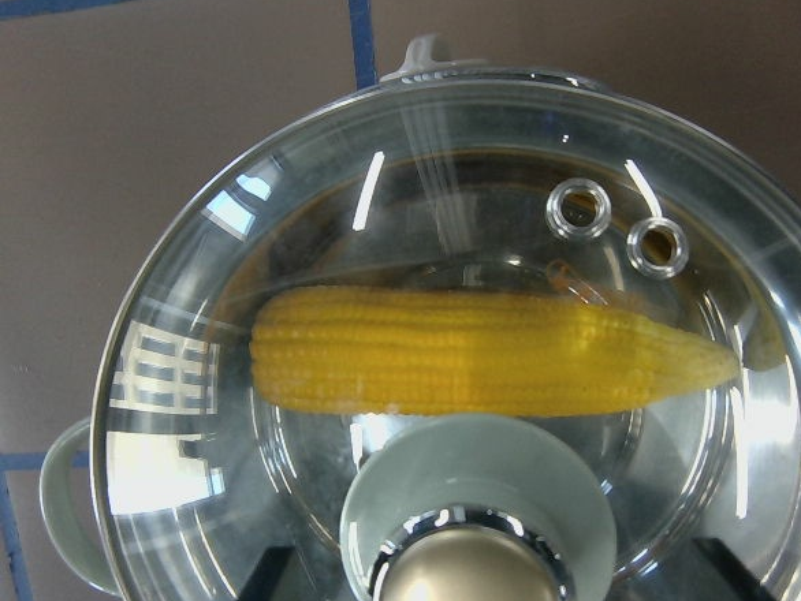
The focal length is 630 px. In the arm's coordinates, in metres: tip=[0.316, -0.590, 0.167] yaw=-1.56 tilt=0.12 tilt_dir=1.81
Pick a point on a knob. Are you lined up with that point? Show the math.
Knob: pixel (472, 594)
Going straight down, the gripper lands at: (488, 554)
Error right in the image ≈ -0.002 m
Error up in the image ≈ 0.007 m (as if seen from straight overhead; perspective puts the point's pixel below the landing spot)
Image right, in the arm's axes = (cos(yaw), sin(yaw)) = (cos(-1.56), sin(-1.56)) = (0.011, -1.000)
Image up, in the arm's axes = (-sin(yaw), cos(yaw)) = (1.000, 0.011)
Move = error right × image right + error up × image up = -0.002 × (0.011, -1.000) + 0.007 × (1.000, 0.011) = (0.007, 0.002) m
Goal = tip + move = (0.316, -0.590) + (0.007, 0.002) = (0.323, -0.588) m
Length of the move = √(0.007² + 0.002²) = 0.007 m
Lined up (within 0.02 m)? 0.007 < 0.02, so yes
